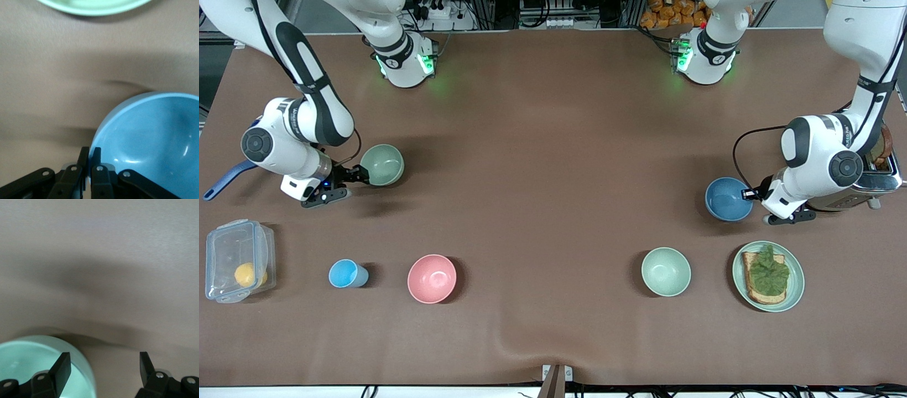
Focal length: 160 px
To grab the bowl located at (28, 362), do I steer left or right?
Left

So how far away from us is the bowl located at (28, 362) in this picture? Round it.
0.20 m

